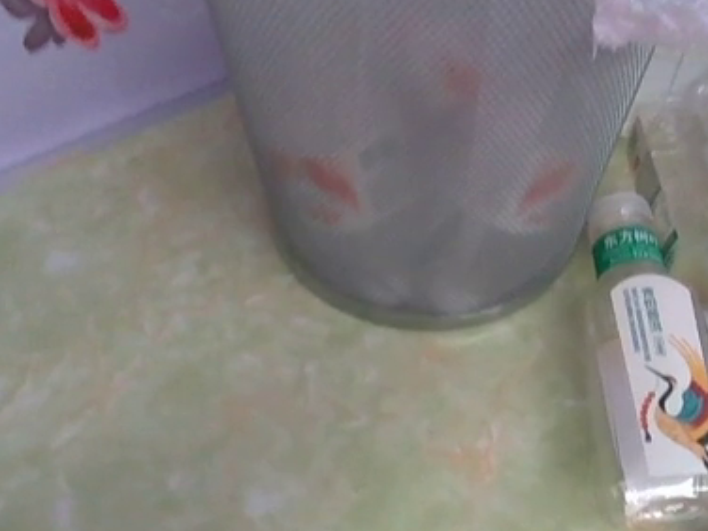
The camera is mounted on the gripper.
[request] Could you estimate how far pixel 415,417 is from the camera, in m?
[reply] Around 0.415 m
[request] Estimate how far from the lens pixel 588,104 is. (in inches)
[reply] Around 12.7 in
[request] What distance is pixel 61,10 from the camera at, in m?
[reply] Around 0.536 m
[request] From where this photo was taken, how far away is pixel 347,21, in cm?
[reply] Around 28.5 cm
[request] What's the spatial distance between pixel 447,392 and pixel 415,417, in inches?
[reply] Around 1.0 in
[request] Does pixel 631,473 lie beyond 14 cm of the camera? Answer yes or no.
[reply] Yes
